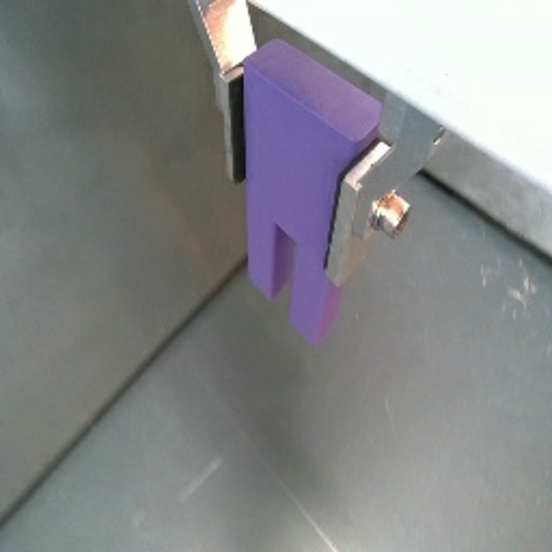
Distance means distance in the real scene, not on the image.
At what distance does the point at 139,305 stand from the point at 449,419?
0.213m

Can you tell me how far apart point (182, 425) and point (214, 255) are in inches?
3.63

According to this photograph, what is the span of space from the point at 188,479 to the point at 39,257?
0.422 feet

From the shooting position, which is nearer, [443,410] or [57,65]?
[57,65]

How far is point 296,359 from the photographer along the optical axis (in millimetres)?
239

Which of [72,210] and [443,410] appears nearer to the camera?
[72,210]

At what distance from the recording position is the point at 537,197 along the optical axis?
0.281 metres

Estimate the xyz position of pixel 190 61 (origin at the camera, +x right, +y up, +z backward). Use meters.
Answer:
(-0.055, 0.114, -0.234)

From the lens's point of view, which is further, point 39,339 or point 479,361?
point 479,361

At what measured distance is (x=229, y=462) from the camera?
20.6cm

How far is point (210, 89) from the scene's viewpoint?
244 millimetres

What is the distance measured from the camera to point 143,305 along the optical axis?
0.223 metres

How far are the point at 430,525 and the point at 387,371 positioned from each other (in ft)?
0.239

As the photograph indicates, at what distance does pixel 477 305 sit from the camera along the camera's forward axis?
265mm

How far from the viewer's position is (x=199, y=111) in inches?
9.43

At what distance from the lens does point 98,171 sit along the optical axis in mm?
204

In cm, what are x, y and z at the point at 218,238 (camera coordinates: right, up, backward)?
(-3.8, 2.2, -25.3)

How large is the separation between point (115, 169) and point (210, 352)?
0.359 ft

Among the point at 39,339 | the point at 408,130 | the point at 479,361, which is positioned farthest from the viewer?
the point at 479,361

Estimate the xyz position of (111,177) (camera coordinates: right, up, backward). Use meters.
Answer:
(-0.098, 0.047, -0.208)

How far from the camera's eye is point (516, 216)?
288mm

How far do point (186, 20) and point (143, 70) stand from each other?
0.043 metres

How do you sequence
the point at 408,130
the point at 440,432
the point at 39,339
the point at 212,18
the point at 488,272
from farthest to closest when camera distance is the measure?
the point at 488,272 > the point at 440,432 > the point at 39,339 > the point at 212,18 > the point at 408,130
